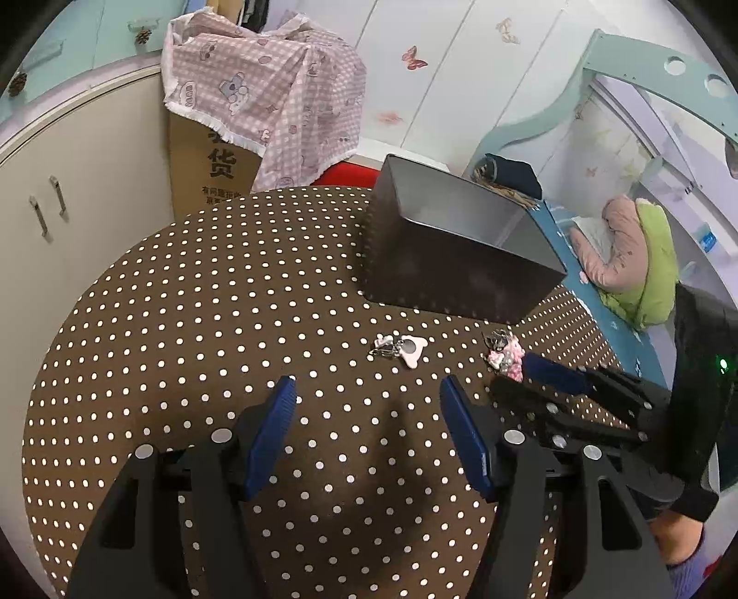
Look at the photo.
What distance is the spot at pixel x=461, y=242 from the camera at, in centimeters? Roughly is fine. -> 15
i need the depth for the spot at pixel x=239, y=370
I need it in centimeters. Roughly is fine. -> 14
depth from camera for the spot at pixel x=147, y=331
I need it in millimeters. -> 129
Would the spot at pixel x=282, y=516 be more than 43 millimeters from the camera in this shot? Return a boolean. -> true
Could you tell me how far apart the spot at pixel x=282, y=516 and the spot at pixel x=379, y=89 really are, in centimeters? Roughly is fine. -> 154
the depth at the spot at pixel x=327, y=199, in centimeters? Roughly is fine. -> 26
